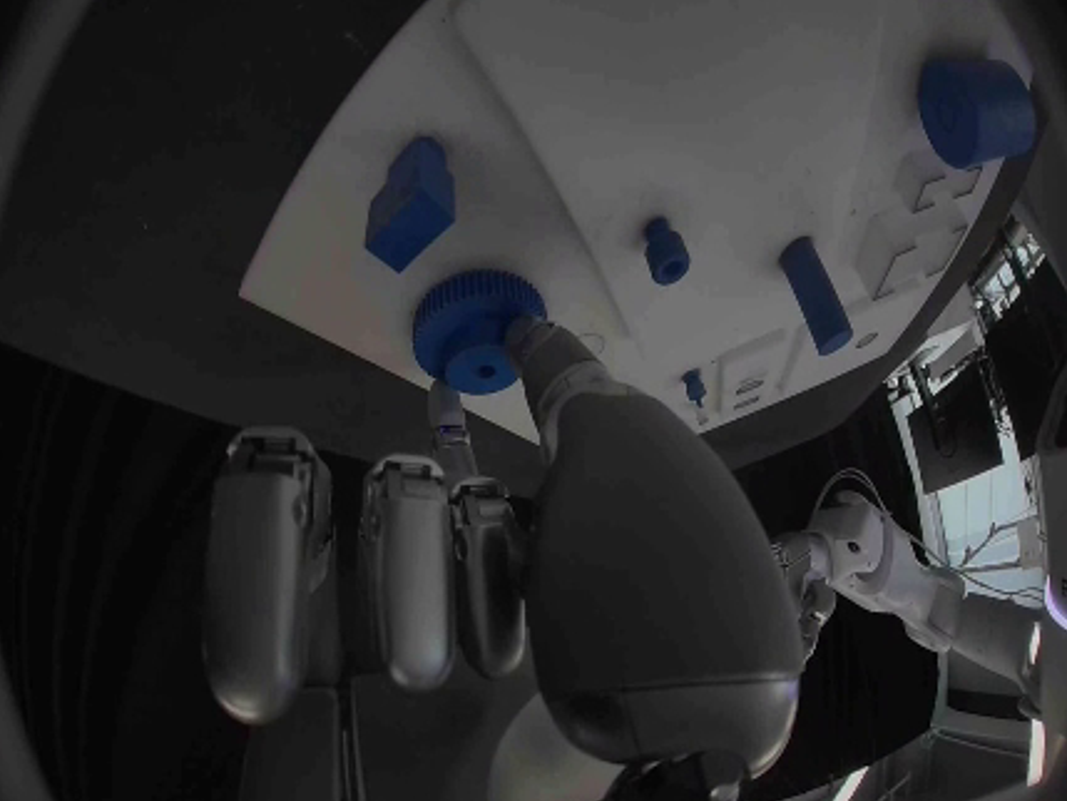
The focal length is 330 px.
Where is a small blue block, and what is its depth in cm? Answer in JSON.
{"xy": [416, 202], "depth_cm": 6.7}
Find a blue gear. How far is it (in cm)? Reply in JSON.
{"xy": [461, 322], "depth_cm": 12.5}
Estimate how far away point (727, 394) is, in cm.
24.4
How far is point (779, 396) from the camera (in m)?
0.288
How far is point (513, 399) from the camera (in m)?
0.215
